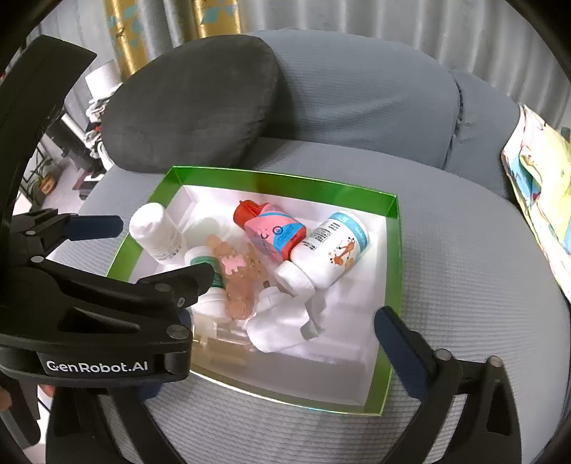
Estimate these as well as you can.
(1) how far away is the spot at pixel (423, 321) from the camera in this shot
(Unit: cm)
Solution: 20.1
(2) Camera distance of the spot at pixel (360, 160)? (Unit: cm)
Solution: 34.5
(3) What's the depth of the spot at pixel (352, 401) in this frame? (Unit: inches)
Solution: 6.5
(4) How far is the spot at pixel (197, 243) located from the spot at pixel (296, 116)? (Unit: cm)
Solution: 30.6
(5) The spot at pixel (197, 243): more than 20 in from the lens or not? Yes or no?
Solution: no
